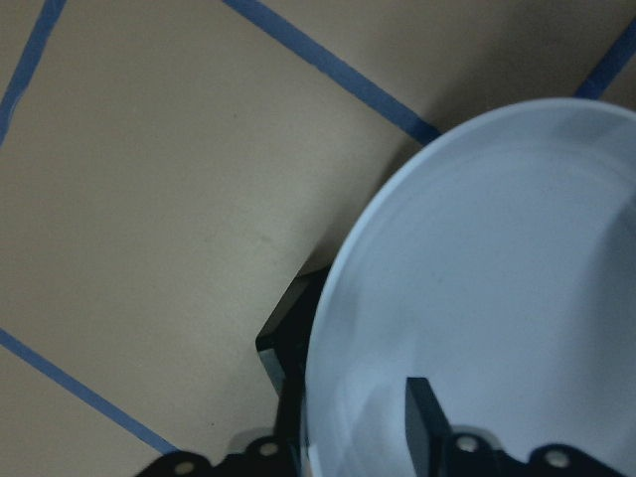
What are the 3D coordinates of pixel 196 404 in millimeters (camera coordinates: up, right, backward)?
(-93, -70, -255)

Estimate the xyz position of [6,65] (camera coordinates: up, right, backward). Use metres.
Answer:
(0.086, -0.157, -0.227)

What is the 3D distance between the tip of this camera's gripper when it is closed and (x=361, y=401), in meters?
0.015

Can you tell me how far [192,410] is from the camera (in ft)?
0.839

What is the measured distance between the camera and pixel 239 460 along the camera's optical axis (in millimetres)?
112

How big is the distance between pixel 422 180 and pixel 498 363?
8.9 centimetres

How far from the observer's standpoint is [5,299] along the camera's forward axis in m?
0.258

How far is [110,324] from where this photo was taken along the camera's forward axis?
250mm

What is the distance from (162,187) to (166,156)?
15mm

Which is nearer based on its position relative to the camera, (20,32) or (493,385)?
(493,385)

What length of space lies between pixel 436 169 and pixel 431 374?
8.5 cm

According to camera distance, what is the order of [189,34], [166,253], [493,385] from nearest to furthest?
1. [493,385]
2. [189,34]
3. [166,253]

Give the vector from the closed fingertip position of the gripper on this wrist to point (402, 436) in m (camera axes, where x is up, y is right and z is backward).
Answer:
(-0.021, 0.020, -0.023)

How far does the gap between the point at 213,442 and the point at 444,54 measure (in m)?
0.233

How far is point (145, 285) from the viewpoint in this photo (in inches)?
9.52

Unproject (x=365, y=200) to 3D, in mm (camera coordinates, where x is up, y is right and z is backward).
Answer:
(18, 20, -217)

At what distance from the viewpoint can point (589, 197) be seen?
0.175 metres

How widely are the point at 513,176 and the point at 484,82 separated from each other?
5.5 centimetres

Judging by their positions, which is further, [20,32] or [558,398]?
[20,32]

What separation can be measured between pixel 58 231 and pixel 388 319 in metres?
0.181

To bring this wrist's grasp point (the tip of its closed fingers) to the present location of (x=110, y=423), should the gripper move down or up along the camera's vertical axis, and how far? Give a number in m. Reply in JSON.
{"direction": "down", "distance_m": 0.050}

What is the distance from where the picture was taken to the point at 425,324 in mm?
184

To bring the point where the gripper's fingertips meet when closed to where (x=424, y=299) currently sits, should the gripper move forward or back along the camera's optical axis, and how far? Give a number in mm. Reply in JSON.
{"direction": "forward", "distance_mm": 21}

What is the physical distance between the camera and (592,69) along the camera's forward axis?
19.3 centimetres

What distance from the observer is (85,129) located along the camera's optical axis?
0.228 metres

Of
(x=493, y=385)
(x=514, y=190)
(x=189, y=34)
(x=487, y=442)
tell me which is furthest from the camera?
(x=189, y=34)

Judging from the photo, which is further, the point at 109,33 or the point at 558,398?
the point at 109,33
